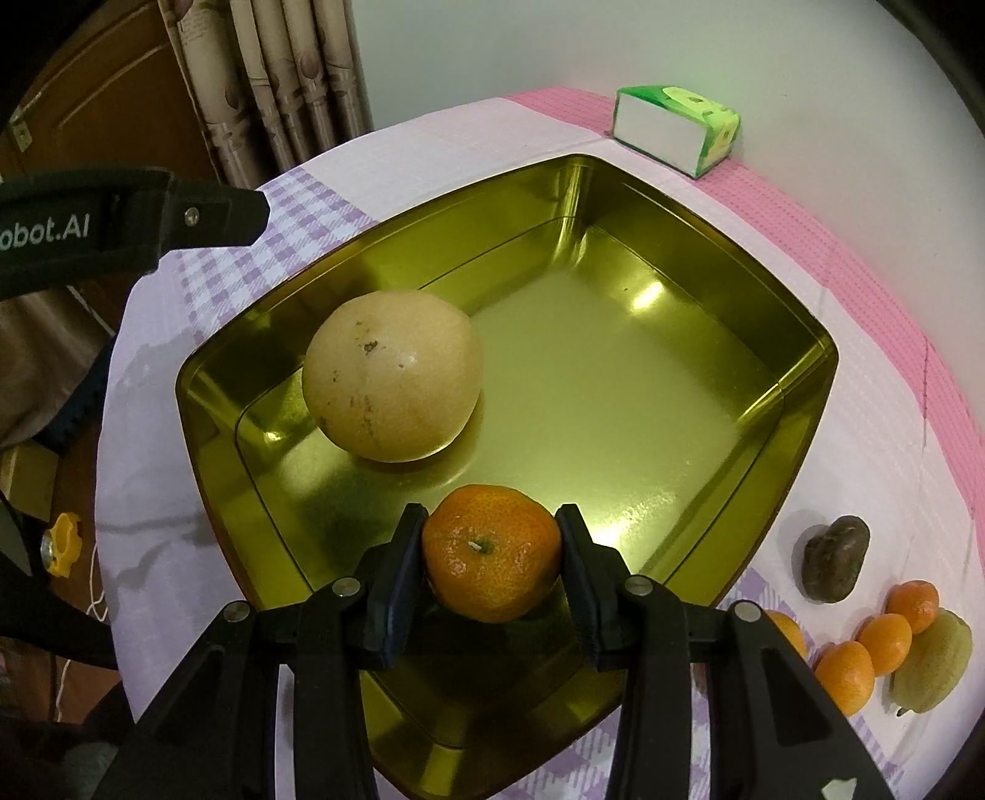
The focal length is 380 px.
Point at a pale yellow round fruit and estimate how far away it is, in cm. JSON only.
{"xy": [391, 376], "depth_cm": 11.1}
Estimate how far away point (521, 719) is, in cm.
10.1
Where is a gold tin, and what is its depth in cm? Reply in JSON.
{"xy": [658, 379], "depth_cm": 16.2}
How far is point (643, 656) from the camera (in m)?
0.054
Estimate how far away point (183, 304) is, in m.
0.191
